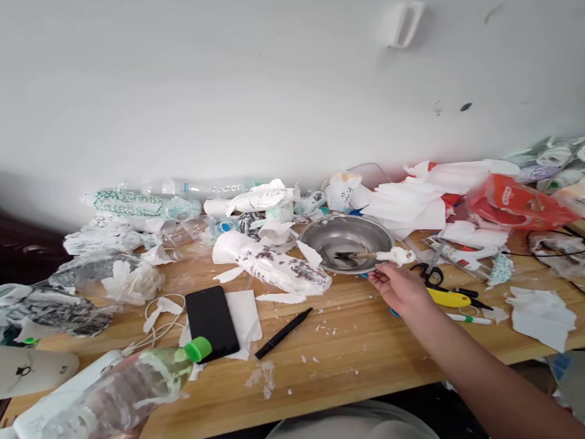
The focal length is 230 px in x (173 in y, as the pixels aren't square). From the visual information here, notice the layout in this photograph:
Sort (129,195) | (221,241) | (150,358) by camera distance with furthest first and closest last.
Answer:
(129,195) > (221,241) > (150,358)

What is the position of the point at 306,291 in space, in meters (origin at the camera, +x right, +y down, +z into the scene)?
(0.020, 0.138, 0.322)

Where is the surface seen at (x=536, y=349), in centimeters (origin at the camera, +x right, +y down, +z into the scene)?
(41.8, 29.6, 39.5)

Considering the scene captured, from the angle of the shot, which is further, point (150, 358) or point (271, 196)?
point (271, 196)

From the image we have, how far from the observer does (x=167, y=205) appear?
1.833ft

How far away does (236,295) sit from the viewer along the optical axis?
448 millimetres

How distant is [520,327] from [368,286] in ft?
0.86

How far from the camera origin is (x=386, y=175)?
2.294 ft

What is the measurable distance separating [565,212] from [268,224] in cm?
68.8

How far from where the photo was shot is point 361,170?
0.65 m

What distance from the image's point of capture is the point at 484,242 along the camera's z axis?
0.53 meters

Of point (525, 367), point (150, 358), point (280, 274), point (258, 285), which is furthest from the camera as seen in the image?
point (525, 367)

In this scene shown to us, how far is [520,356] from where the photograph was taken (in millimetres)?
395

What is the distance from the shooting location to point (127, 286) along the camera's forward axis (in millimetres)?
400

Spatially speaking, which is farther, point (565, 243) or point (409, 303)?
point (565, 243)

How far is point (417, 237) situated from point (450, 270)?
4.62 inches

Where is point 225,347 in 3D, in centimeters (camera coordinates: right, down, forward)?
(-14.3, 36.2, 46.7)

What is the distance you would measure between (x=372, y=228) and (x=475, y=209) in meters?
0.25

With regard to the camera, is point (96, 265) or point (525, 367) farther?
point (525, 367)

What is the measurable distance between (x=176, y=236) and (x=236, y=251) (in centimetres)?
26.5

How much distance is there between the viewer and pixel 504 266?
50.0 cm

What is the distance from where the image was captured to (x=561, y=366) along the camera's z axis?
939mm

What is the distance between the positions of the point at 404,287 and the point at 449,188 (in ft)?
1.13
